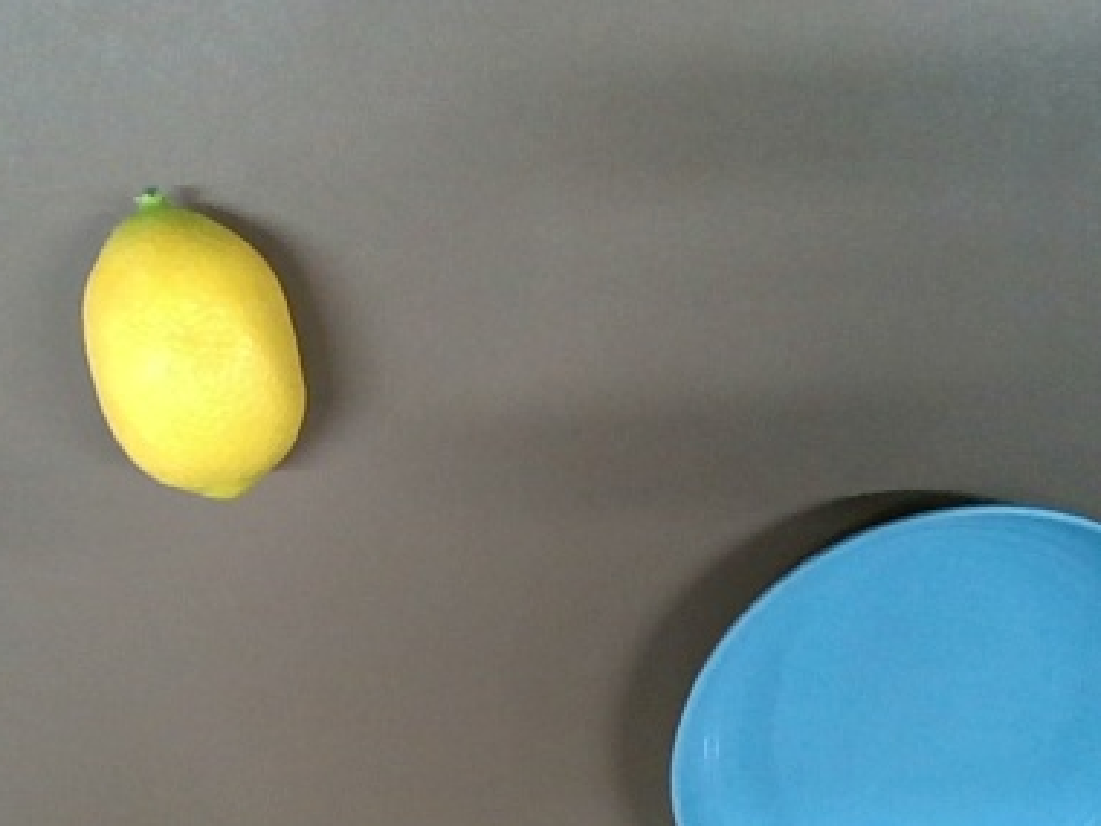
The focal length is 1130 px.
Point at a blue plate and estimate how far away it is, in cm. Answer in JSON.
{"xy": [957, 734], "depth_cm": 42.0}
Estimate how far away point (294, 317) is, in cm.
36.9
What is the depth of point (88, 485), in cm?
39.2
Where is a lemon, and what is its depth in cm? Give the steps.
Position in the image: (189, 343)
Endpoints: (152, 191), (228, 497)
Span in pixels = sqrt((228 - 152)^2 + (497 - 191)^2) = 315 px
Real span: about 9.5 cm
Depth = focal length * real span / span in pixels = 1130 * 9.5 / 315 = 34.1 cm
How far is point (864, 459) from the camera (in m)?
0.39
